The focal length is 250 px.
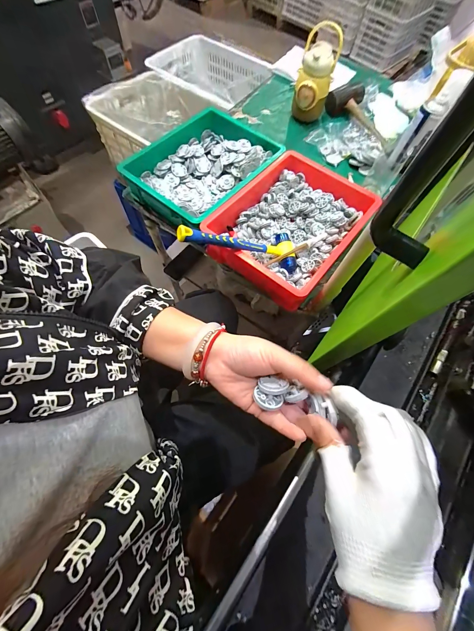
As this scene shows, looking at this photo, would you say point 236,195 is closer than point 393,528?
No

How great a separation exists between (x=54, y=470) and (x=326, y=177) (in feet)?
2.462

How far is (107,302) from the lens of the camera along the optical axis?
283 mm

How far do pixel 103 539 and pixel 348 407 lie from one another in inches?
7.12

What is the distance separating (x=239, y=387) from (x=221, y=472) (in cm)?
24.8

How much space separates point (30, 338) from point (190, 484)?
35.3 centimetres

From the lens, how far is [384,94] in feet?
2.990

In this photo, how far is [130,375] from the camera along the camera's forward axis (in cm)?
25.2

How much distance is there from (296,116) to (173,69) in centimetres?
80.8

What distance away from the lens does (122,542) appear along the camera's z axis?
0.155 meters

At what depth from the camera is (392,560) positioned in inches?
5.78

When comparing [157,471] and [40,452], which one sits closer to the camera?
[40,452]

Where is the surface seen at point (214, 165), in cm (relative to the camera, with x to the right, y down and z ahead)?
(-6.2, -40.8, 68.3)

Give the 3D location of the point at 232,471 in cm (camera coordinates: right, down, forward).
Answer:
(-0.7, 25.6, 41.9)

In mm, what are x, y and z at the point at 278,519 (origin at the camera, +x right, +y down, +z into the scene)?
(52, 253, 316)

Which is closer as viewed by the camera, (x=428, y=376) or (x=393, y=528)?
(x=393, y=528)

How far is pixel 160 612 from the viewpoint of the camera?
19.9 centimetres

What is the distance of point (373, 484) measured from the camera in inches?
6.46

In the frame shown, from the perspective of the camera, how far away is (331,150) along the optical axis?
760mm

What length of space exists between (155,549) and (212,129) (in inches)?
34.77

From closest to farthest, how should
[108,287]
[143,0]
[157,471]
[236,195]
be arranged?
1. [157,471]
2. [108,287]
3. [236,195]
4. [143,0]

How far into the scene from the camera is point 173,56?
1.172 m

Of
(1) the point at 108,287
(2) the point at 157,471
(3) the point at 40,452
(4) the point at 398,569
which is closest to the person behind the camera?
(4) the point at 398,569
